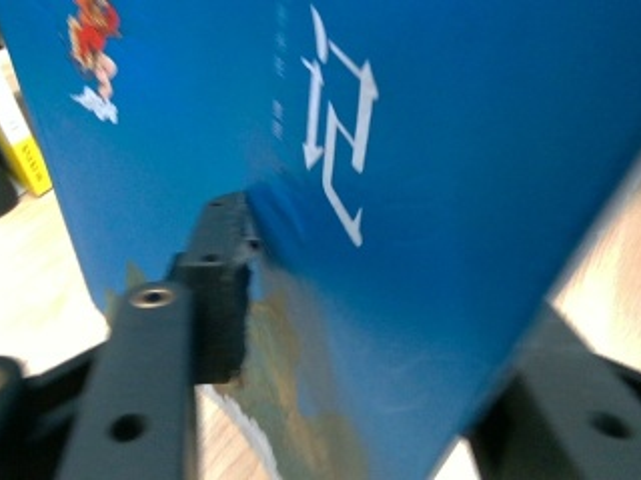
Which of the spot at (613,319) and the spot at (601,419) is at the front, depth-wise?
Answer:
the spot at (601,419)
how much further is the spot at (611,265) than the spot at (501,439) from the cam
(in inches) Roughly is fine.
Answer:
about 7 inches
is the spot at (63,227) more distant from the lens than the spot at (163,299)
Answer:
yep
